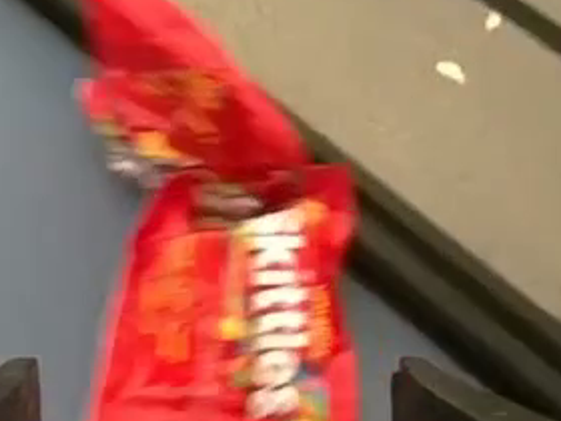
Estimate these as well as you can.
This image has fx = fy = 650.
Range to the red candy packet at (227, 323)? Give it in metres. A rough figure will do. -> ~0.17 metres
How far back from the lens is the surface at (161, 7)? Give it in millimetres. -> ~159 millimetres
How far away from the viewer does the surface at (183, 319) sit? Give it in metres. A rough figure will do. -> ~0.17 metres
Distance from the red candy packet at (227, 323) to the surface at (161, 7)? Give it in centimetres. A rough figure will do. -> ~8 centimetres
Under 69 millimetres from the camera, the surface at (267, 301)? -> no
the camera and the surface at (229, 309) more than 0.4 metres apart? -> no
